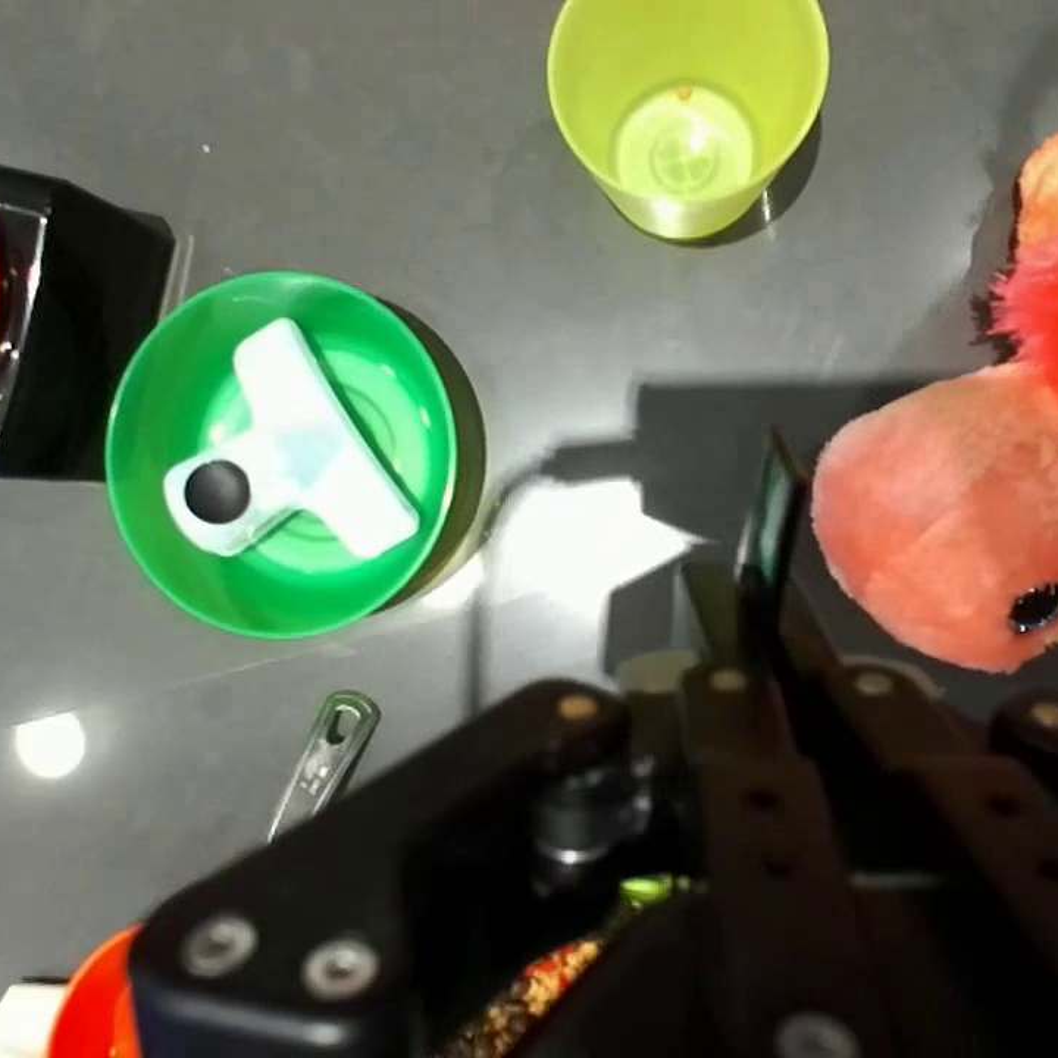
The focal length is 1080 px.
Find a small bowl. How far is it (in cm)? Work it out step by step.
Location: (271, 598)
Edges: (106, 454), (482, 454)
Span in pixels = 482 - 106 = 376 px
True span ≈ 12.9 cm
Depth = focal length · true span / span in pixels = 1080 · 12.9 / 376 = 37.1 cm
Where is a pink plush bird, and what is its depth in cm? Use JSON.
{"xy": [955, 513], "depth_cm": 30.3}
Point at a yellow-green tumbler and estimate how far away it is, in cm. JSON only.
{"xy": [688, 87], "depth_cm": 37.7}
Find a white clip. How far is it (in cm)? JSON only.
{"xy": [321, 447], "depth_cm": 37.3}
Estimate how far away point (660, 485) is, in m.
0.386
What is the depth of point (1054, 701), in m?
0.122
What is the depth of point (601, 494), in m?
0.389
